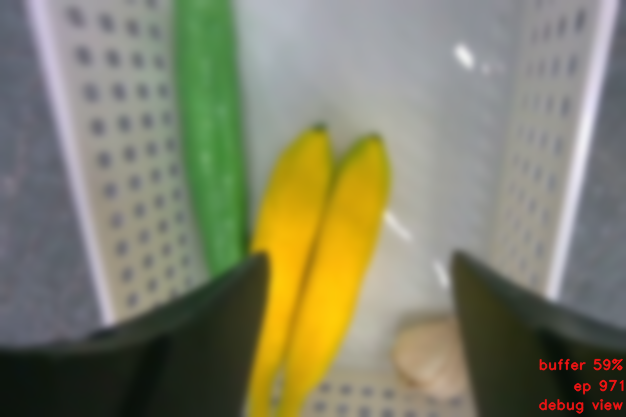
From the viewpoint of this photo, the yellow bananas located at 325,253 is 19.5 cm away.
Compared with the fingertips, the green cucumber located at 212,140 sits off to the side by 8.2 cm left.
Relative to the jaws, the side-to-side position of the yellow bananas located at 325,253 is 1.8 cm left.
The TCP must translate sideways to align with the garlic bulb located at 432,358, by 4.2 cm right.
